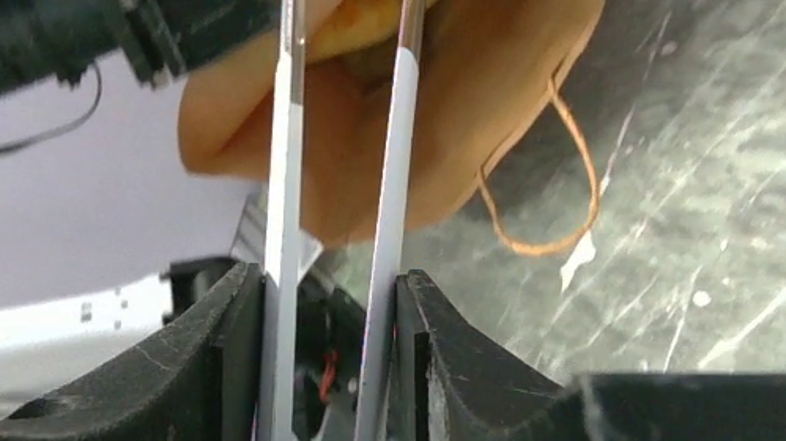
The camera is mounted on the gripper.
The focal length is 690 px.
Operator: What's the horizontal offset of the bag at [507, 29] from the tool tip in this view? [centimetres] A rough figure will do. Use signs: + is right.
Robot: +10
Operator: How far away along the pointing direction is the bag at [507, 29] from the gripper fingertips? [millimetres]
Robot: 281
